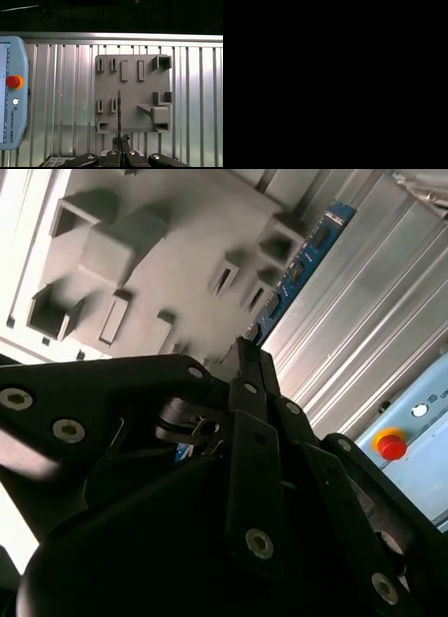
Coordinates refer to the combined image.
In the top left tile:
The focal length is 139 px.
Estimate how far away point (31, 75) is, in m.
0.39
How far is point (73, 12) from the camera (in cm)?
117.2
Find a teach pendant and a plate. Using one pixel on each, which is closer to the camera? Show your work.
Teach pendant: pixel (10, 115), depth ≈ 34.6 cm
Plate: pixel (139, 94), depth ≈ 38.2 cm
Comparison: 34.6 < 38.2
Answer: teach pendant
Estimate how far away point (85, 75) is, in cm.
39.1
